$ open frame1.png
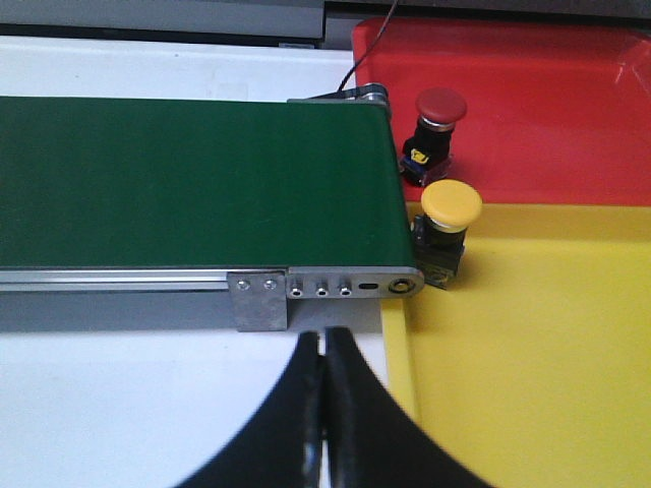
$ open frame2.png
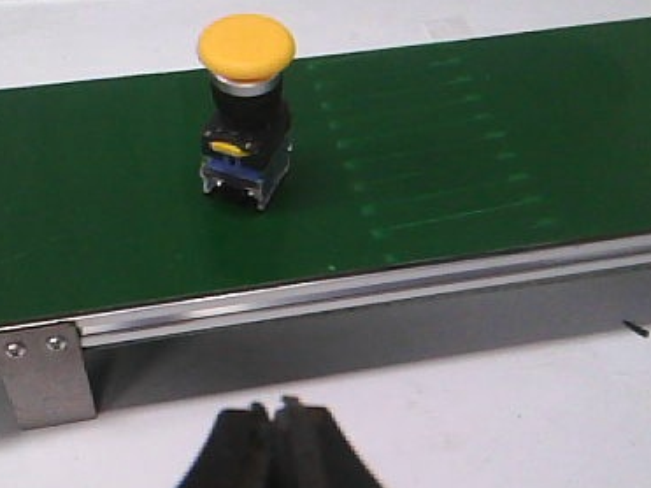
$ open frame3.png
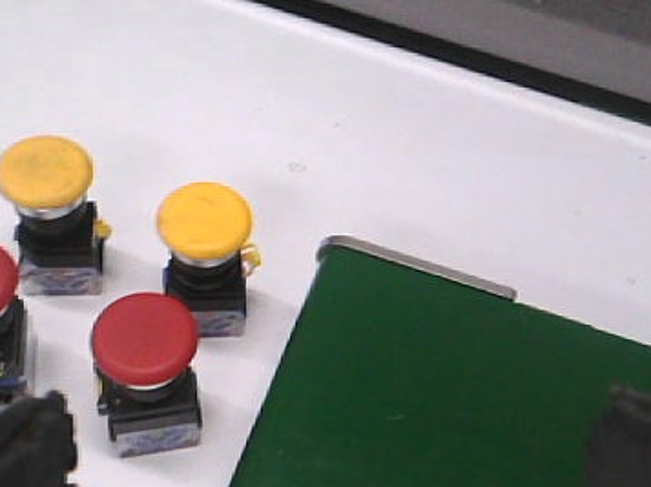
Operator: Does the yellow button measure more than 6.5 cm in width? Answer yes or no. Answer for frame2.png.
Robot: No
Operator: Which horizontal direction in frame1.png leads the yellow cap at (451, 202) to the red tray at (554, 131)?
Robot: Right
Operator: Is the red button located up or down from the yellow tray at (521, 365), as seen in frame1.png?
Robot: Up
